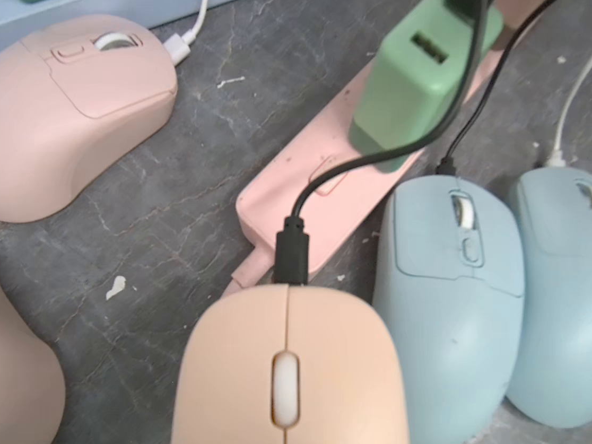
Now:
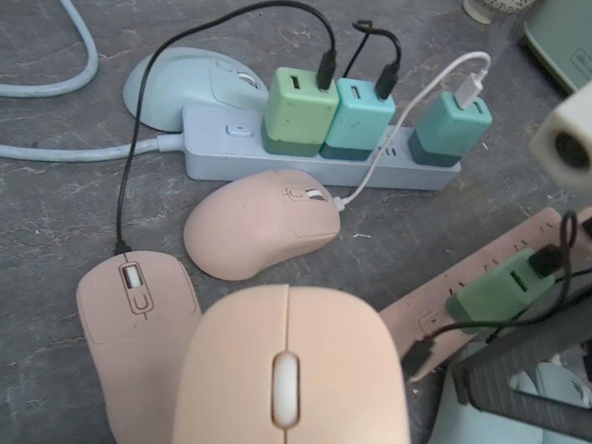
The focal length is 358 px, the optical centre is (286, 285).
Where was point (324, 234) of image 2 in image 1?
[145, 100]
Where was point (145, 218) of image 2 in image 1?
out of view
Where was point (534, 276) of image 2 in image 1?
[457, 25]
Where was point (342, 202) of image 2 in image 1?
[183, 41]
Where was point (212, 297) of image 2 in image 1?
[27, 250]
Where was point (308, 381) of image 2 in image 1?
moved
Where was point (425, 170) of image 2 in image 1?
out of view
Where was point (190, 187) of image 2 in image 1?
out of view
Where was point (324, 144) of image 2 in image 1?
out of view
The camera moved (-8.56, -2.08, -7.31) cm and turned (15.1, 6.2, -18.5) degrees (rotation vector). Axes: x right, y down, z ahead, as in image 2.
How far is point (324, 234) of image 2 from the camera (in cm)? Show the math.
Match in image 1: (145, 100)
Lens distortion: small, but non-square pixels can throw off triangulation
Depth: about 24.5 cm
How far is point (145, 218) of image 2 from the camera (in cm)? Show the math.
Match in image 1: out of view, so can't triangulate
Depth: about 23.8 cm
